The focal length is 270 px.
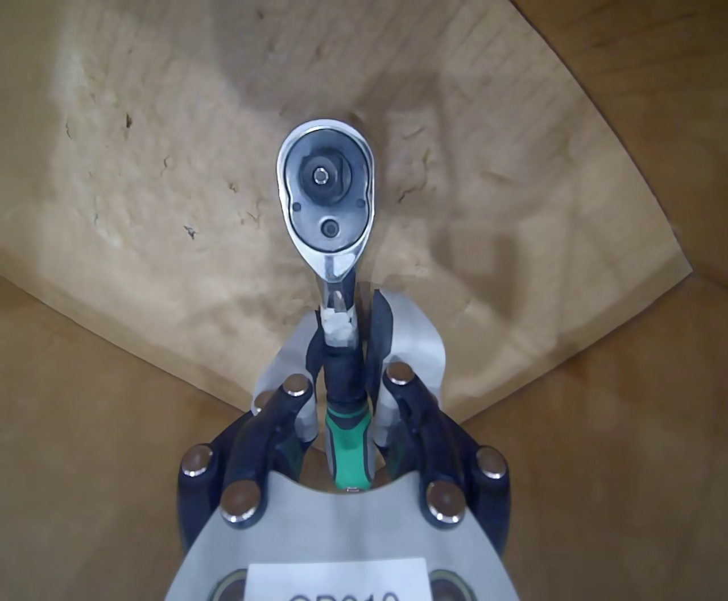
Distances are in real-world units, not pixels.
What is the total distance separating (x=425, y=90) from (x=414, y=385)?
97 mm

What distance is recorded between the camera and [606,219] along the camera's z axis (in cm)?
10.6

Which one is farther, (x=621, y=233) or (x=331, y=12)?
(x=621, y=233)

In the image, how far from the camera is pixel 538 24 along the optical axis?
74mm

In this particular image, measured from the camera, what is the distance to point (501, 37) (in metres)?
0.079

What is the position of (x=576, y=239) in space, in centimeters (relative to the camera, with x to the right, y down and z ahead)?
(9.5, -2.5, 11.1)

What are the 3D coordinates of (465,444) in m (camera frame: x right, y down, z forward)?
(0.030, 0.040, 0.073)

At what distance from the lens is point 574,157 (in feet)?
0.314

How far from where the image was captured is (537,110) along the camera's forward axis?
8.9 cm

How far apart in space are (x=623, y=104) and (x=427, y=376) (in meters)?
0.117

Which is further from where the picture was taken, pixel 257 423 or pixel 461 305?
pixel 461 305

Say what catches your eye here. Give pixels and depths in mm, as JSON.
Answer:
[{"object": "ratchet wrench", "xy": [326, 193], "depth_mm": 90}]

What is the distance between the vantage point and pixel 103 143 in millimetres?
99

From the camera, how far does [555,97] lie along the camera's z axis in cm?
8.6

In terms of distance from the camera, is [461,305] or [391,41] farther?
[461,305]

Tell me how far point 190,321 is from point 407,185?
0.124 metres

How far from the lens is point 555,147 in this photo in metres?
0.094
